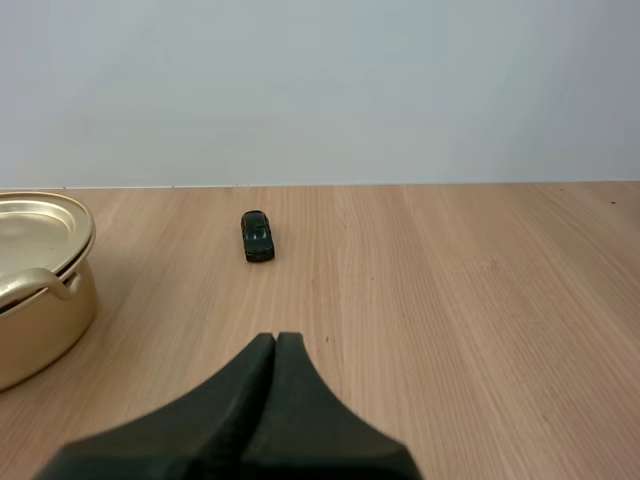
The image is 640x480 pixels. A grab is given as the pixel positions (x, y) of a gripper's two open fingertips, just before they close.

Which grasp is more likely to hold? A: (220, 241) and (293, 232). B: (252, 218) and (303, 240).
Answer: A

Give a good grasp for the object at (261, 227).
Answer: [[232, 244], [282, 237]]

